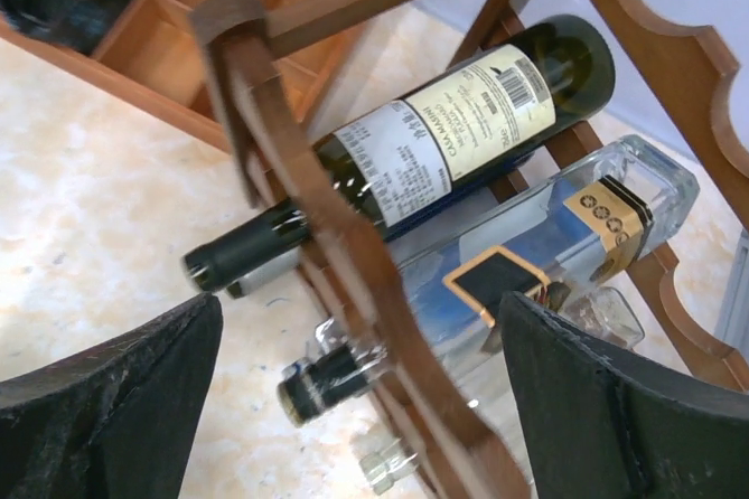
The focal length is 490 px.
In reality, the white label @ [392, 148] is 4.4 cm wide.
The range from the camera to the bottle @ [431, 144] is 28.1 cm.
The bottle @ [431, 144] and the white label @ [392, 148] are 2.3 cm apart.
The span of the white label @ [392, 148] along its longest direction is 6.5 cm.
